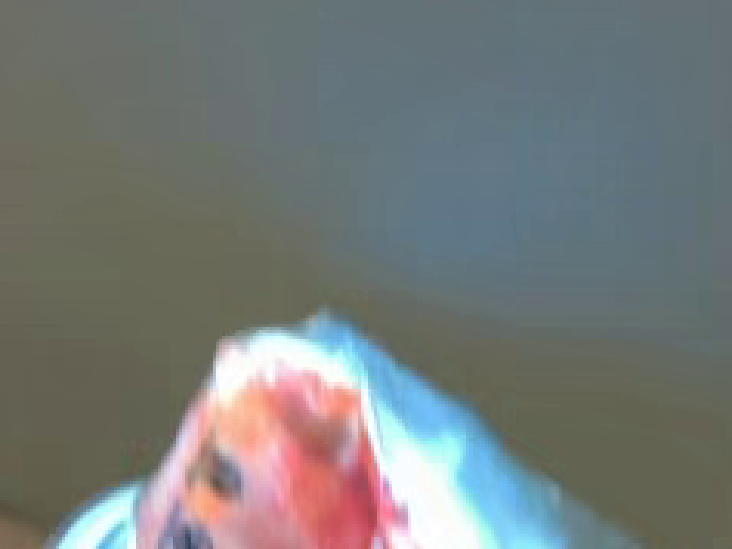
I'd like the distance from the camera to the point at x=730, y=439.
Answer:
It's roughly 9.2 in from the lens.
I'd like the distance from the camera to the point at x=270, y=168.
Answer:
It's roughly 9.3 in from the lens.
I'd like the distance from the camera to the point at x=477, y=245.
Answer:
It's roughly 9.0 in from the lens.
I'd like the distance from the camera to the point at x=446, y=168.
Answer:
It's roughly 8.8 in from the lens.
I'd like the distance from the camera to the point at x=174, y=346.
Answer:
It's roughly 10.6 in from the lens.
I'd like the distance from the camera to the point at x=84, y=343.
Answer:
It's roughly 10.9 in from the lens.
